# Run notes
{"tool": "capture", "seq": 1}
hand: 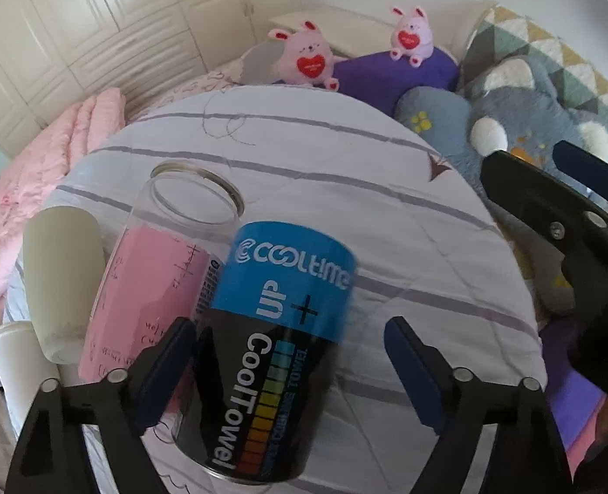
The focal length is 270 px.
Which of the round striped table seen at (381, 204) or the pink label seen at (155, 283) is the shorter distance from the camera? pink label
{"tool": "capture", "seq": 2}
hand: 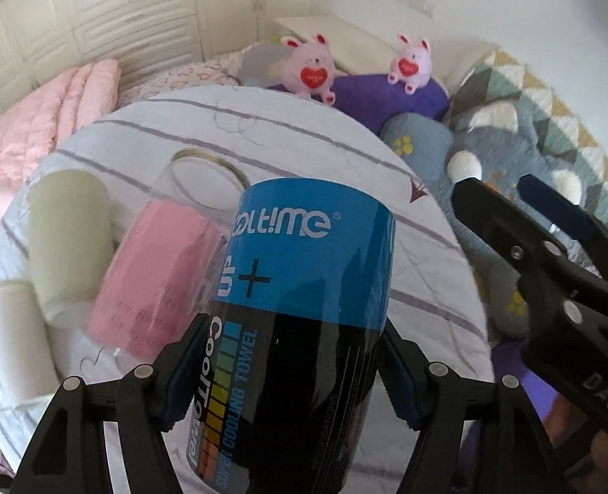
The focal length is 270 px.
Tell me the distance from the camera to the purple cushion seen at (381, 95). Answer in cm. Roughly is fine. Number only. 57
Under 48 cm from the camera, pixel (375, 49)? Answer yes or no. no
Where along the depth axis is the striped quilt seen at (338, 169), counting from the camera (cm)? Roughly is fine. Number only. 24
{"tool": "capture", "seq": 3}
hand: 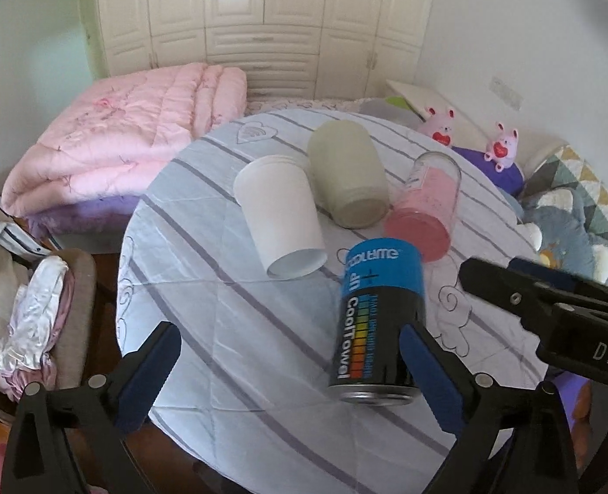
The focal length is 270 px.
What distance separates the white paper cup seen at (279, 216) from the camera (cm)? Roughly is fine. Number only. 21
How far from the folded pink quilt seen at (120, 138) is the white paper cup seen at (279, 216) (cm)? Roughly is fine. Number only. 73
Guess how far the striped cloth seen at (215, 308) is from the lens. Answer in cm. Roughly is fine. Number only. 20
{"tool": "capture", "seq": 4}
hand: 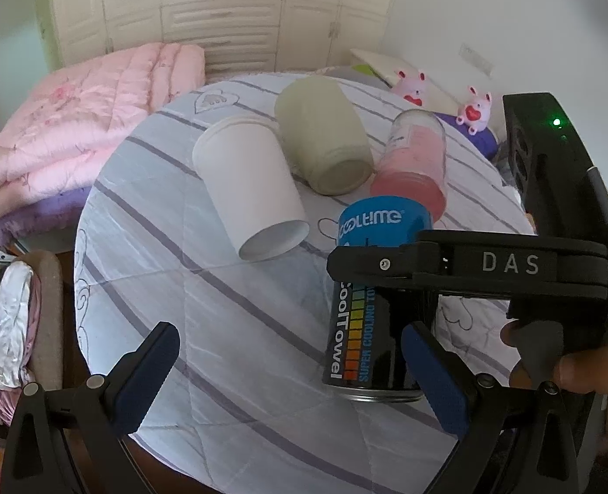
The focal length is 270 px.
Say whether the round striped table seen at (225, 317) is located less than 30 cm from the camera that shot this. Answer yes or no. yes
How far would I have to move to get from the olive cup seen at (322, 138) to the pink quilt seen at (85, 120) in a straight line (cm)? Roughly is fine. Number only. 74
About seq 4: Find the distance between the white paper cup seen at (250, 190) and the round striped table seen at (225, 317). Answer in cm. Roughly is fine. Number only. 8
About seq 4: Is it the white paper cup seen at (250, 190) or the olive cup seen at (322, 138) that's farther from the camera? olive cup
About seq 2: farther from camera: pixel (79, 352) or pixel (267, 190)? pixel (79, 352)
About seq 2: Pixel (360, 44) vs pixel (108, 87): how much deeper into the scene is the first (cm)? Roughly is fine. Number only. 23
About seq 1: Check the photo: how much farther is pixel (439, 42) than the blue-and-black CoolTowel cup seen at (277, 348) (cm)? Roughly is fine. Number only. 49
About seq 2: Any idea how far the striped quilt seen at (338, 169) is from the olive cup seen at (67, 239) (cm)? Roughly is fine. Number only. 23
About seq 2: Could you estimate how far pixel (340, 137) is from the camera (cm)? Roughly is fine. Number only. 26
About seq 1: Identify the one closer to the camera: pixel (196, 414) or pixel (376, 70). pixel (196, 414)
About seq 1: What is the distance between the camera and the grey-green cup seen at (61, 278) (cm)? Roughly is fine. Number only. 12
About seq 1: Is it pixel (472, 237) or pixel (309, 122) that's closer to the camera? pixel (472, 237)
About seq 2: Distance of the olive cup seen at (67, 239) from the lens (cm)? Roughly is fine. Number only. 13
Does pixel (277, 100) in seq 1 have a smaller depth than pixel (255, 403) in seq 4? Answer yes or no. no
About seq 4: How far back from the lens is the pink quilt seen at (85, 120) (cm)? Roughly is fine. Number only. 50
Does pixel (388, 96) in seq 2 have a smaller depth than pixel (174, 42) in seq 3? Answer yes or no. yes
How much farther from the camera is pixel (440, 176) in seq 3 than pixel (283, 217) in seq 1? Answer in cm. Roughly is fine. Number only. 7
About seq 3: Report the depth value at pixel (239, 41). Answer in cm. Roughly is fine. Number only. 138
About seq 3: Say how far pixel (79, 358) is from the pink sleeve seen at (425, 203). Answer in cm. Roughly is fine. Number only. 65
